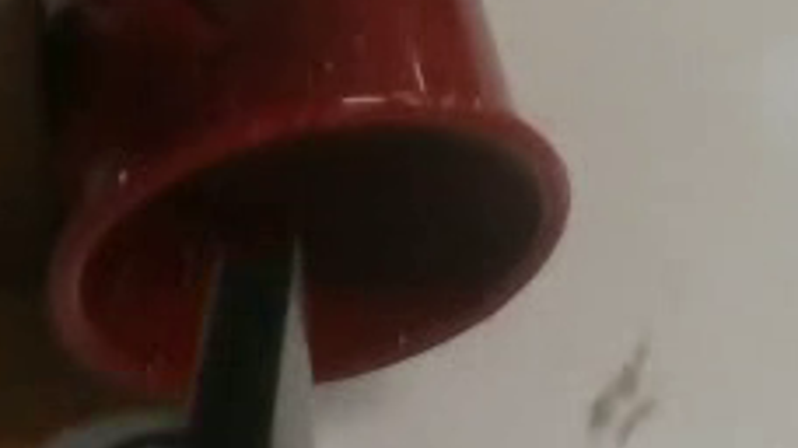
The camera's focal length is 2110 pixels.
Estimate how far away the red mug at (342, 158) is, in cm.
38.6
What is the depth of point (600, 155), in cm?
49.8
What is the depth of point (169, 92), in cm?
36.1
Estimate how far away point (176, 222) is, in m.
0.42
